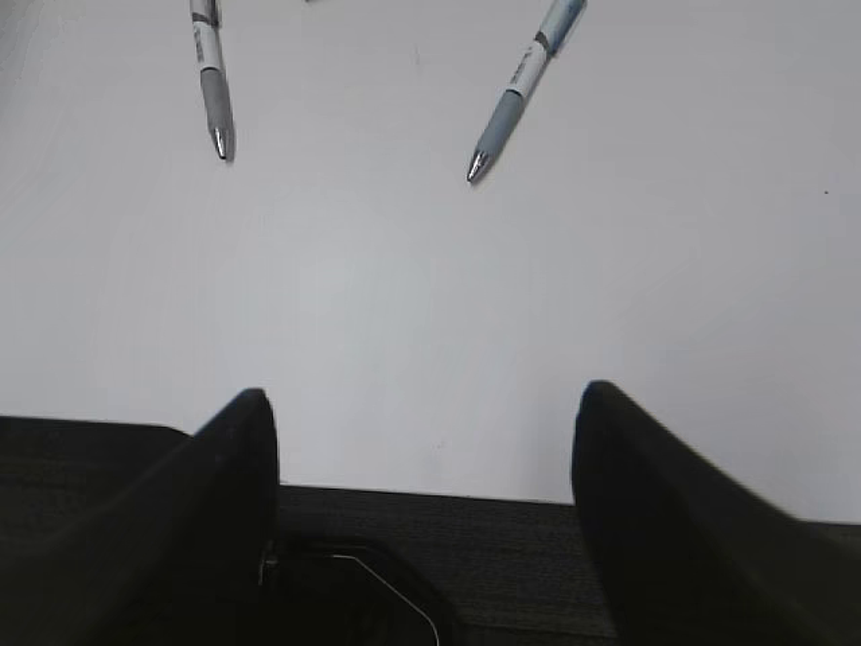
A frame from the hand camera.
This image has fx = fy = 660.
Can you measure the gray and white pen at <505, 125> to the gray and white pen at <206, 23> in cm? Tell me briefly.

Approximately 18.1 centimeters.

